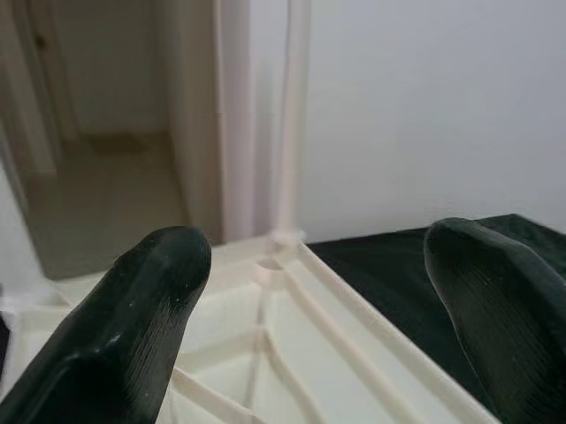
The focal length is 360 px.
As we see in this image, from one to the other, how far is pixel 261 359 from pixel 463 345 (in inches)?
12.04

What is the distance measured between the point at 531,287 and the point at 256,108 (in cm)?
45.1

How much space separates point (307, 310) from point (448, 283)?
33.7cm

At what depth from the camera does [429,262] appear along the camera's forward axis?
0.096m

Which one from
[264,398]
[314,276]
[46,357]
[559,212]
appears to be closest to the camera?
[46,357]

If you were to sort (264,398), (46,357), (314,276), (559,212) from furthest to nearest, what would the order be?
(559,212), (314,276), (264,398), (46,357)

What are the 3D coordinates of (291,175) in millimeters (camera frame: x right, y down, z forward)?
(10, -48, 475)

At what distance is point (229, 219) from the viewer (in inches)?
22.12

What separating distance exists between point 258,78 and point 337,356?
0.347 m

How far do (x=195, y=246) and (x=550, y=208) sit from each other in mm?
962

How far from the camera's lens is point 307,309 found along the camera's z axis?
0.411 metres

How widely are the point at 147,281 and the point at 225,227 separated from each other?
20.21 inches

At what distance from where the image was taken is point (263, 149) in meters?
0.506

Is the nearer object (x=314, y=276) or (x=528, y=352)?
(x=528, y=352)

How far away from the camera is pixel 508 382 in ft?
0.221

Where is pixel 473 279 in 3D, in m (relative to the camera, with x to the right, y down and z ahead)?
(0.042, 0.015, 0.078)

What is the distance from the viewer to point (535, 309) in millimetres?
62

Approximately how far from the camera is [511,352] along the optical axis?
0.219 feet

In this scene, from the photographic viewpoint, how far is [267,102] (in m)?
0.484

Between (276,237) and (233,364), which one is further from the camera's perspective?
(276,237)

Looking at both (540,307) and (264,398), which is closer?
(540,307)

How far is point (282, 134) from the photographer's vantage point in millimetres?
453

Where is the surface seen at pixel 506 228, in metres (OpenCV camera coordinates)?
(0.459, 0.034, 0.732)
